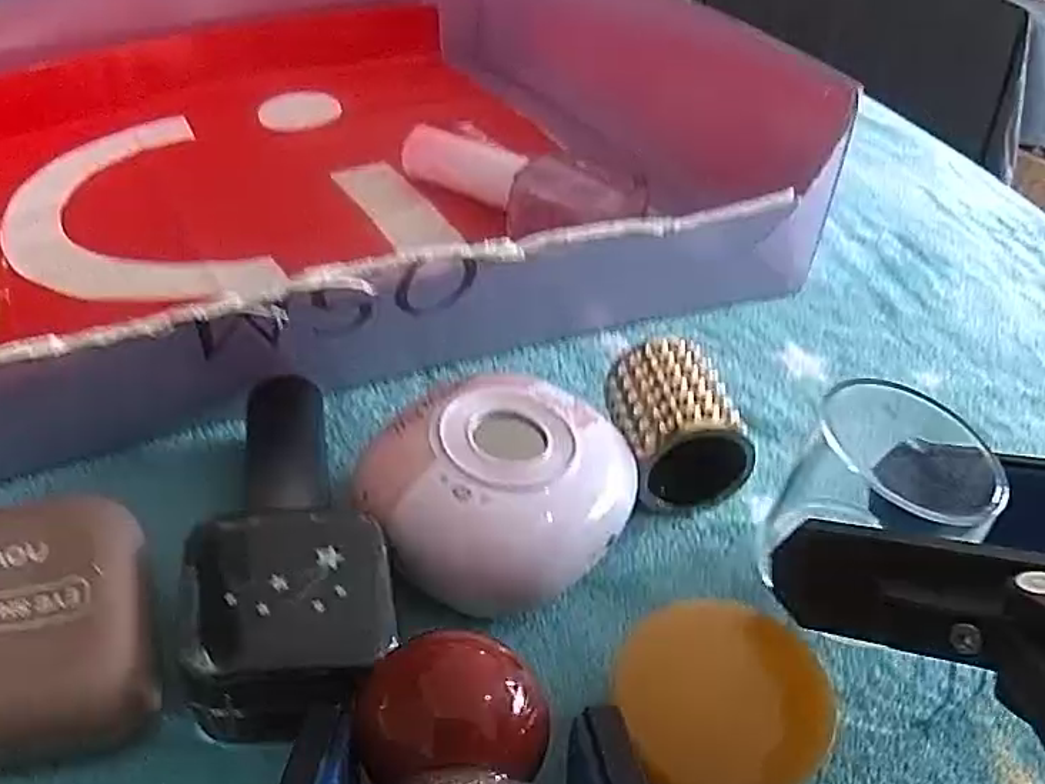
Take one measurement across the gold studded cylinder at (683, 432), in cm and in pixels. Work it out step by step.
Physical size ≈ 3.7 cm
Endpoints: (641, 340), (715, 503)
Size in pixels = sqrt((715 - 641)^2 + (503 - 340)^2) = 179 px
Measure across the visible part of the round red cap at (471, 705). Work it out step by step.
Physical size ≈ 2.5 cm
Endpoints: (355, 709), (548, 703)
Size in pixels = sqrt((548 - 355)^2 + (709 - 703)^2) = 193 px
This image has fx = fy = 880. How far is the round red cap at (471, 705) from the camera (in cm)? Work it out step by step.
Distance = focal length * physical size / size in pixels = 880 * 2.5 / 193 = 11.4 cm
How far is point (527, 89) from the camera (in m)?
0.345
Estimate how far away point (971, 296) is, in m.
0.264
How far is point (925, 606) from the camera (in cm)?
11.6
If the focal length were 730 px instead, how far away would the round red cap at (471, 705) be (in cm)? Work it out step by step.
Distance = focal length * physical size / size in pixels = 730 * 2.5 / 193 = 9.5 cm
